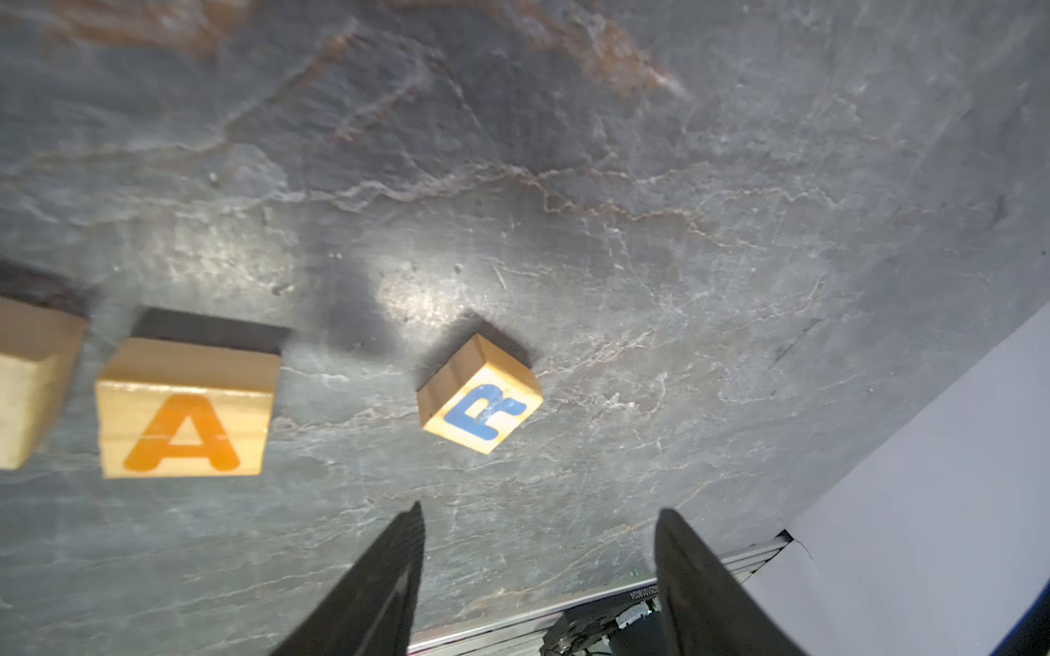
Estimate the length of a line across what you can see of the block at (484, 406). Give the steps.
True span ~ 3.2 cm
Edge pixels: (443, 366), (510, 432)
Span in pixels = sqrt((510 - 443)**2 + (432 - 366)**2) = 94 px
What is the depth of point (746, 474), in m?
0.294
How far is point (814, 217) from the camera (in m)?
0.147
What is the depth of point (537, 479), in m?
0.182
